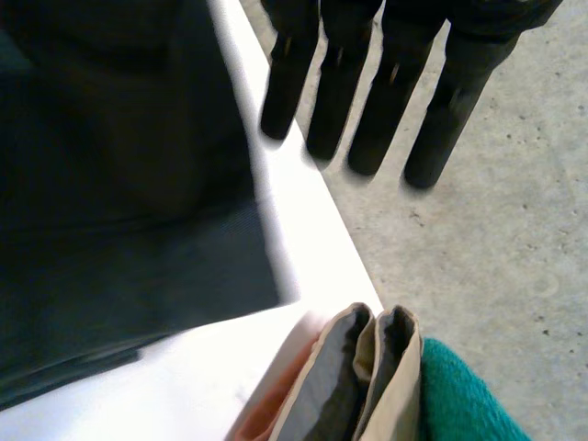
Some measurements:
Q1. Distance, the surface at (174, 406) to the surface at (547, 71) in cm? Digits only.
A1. 54.9

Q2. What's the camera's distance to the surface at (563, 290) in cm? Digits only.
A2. 50.5

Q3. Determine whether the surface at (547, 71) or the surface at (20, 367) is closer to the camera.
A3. surface at (20, 367)

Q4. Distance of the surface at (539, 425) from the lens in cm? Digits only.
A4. 55.8

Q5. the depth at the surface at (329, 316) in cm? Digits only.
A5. 39.8

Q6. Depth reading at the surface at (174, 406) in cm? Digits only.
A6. 19.1

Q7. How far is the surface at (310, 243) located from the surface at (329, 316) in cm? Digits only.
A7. 8.8

